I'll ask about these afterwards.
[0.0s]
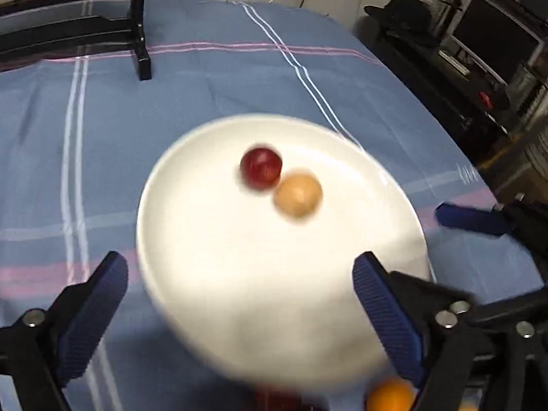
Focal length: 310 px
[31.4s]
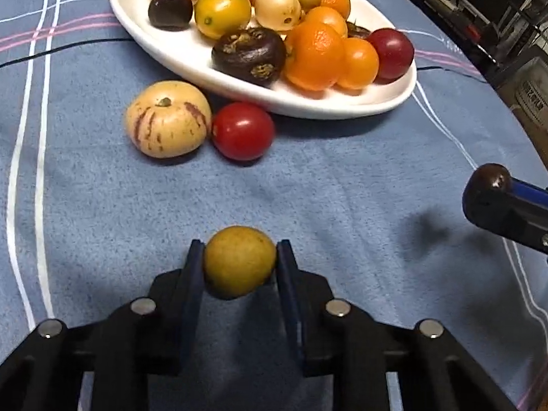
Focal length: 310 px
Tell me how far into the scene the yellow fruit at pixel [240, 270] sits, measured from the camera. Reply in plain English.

It's 10.8 cm away.

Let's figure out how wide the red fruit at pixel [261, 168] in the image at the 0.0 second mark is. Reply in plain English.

My estimate is 3.7 cm.

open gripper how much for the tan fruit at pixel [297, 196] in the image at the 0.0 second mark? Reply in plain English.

About 4.1 cm across.

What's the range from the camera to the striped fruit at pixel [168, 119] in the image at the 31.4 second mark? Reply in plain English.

Roughly 13.5 cm from the viewpoint.

